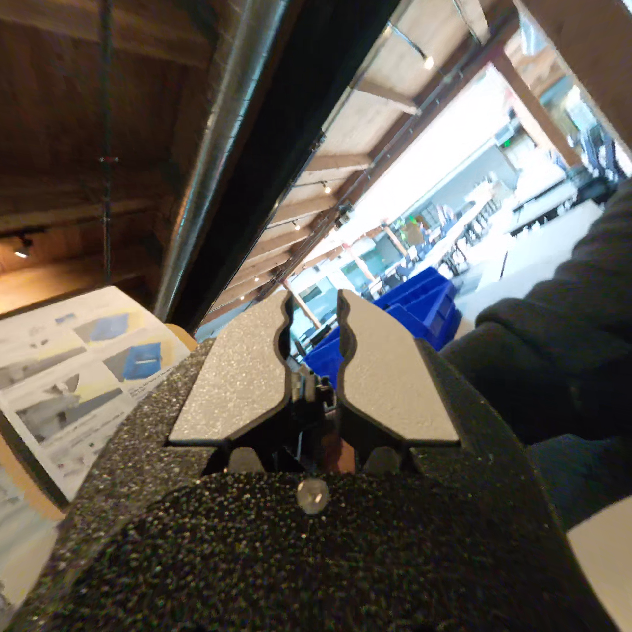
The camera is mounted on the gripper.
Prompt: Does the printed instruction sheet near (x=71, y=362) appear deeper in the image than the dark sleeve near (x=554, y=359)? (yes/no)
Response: Yes

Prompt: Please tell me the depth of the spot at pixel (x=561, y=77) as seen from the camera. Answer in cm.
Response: 418

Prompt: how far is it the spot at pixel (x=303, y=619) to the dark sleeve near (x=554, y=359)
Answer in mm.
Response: 172

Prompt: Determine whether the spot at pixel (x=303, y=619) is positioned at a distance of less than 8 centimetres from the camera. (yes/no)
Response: Yes

